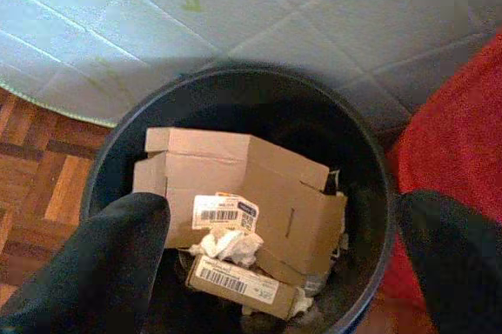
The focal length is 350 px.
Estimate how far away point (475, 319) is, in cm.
6.9
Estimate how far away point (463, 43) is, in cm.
28.7
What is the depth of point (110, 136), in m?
0.349
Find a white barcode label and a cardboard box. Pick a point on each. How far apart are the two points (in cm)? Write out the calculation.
White barcode label: pixel (260, 287), depth ≈ 42.4 cm
Cardboard box: pixel (216, 277), depth ≈ 41.7 cm
Gap in the image plane ≈ 5.5 cm
Depth gap = 42.4 − 41.7 = 0.7 cm
Straight-line distance = √(gap in the image plane² + depth gap²) = √(5.5² + 0.7²) = 5.5 cm
